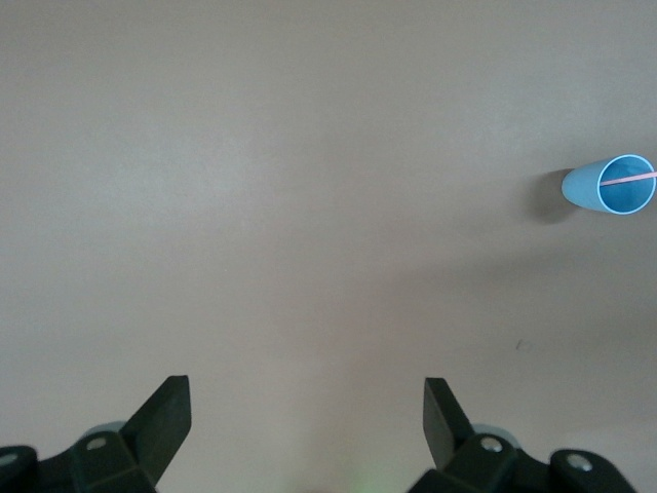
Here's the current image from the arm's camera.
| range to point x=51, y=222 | 628mm |
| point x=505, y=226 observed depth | 632mm |
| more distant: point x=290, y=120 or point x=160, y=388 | point x=290, y=120 |
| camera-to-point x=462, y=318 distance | 655mm |
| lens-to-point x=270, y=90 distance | 599mm |
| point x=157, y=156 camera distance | 613mm |
